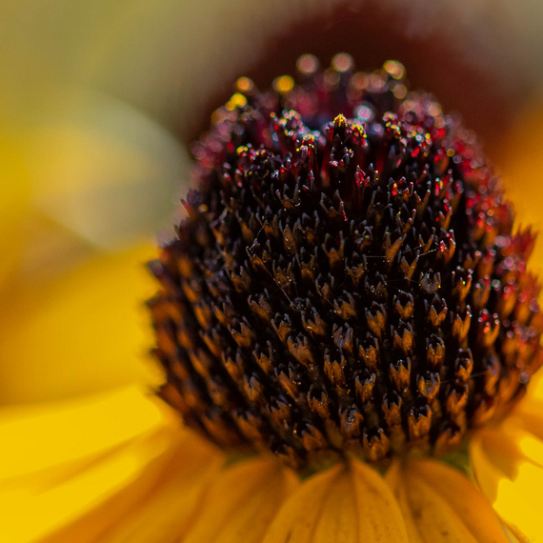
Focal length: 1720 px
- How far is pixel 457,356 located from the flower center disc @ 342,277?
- Pixel 457,356 and the flower center disc @ 342,277 sit about 0.6cm from each other.
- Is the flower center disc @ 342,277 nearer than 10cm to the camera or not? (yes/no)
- yes
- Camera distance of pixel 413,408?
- Along the camera's viewing axis, pixel 413,408 is 6.9cm out.
